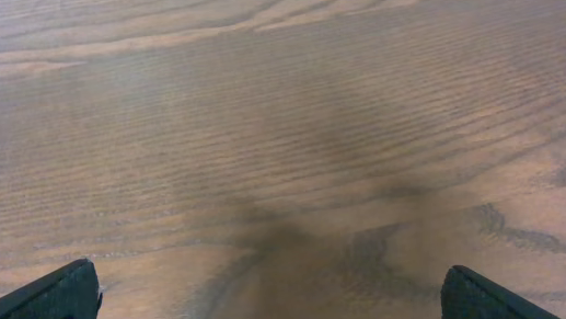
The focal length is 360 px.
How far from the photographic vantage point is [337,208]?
0.207 m

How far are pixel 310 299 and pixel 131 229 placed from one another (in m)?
0.108

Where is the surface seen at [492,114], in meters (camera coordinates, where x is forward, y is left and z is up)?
(0.239, -0.137, 0.030)

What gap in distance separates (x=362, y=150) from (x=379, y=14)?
0.136m

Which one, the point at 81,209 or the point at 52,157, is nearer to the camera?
the point at 81,209

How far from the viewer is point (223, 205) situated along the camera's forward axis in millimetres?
209

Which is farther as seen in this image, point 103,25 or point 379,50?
point 103,25

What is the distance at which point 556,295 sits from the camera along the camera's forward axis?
179mm

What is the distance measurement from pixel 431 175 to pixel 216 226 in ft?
0.430

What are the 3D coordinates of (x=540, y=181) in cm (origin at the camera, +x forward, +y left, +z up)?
(21.2, -15.0, -1.3)

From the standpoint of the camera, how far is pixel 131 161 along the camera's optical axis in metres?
0.227

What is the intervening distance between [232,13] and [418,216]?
22.0cm

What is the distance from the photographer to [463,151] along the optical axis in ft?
0.735

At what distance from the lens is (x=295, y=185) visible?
0.215m

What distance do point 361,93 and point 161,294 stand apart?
180 mm

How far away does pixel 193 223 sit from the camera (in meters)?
0.203

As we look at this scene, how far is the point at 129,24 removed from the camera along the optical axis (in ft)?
0.979

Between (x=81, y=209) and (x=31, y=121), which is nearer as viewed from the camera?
(x=81, y=209)

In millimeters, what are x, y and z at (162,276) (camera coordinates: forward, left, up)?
(188, 65, -63)

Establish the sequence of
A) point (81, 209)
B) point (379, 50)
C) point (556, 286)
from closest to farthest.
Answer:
point (556, 286) → point (81, 209) → point (379, 50)

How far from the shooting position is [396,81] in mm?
256

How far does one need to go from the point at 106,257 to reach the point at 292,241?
10.5 cm

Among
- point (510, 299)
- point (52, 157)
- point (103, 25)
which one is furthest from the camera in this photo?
point (103, 25)
